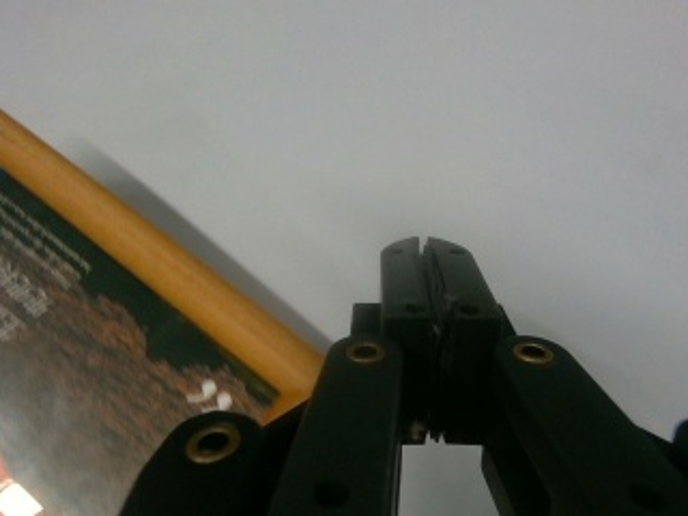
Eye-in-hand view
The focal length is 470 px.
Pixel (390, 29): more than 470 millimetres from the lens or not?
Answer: nope
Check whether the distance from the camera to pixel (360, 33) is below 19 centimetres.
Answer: nope
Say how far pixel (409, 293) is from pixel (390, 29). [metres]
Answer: 0.206 metres
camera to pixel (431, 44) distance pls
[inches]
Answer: 9.2 inches
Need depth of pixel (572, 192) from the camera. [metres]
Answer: 0.167 metres
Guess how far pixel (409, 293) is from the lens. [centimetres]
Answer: 8.7 centimetres
